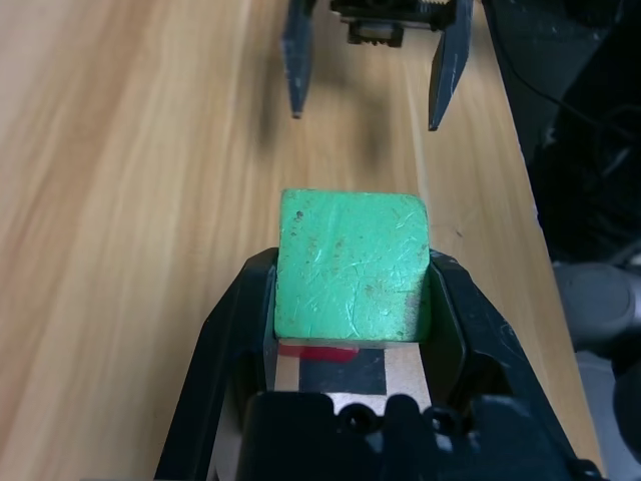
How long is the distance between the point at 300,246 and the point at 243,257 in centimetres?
11.8

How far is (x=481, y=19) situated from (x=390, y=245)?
34.9cm

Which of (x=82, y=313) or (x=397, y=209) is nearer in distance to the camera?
(x=397, y=209)

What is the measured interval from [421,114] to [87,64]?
0.784ft

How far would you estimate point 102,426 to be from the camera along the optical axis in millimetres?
177

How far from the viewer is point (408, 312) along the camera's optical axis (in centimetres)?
10.6

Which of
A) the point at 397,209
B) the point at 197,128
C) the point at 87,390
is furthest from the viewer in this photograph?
the point at 197,128

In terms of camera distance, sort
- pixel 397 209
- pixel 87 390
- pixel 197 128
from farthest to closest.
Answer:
1. pixel 197 128
2. pixel 87 390
3. pixel 397 209

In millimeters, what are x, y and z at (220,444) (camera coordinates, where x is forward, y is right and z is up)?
(67, -17, -34)

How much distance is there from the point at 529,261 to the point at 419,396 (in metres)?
0.12

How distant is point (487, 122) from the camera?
30.6 cm

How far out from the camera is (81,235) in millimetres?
215

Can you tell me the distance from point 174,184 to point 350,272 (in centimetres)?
16.6

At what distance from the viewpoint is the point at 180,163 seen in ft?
0.81

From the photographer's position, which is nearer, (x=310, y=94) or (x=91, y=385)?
(x=91, y=385)

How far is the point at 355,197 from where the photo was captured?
117 millimetres

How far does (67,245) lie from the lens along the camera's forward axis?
212 mm

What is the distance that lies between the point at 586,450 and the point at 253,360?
0.22 metres

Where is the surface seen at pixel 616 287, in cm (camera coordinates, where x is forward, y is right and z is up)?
(39.1, 29.4, -4.4)

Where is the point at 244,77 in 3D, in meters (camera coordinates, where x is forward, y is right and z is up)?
(0.286, -0.055, 0.120)

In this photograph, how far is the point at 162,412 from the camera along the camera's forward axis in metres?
0.18

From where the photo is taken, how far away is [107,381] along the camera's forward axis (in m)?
0.19

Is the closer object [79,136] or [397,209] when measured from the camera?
[397,209]
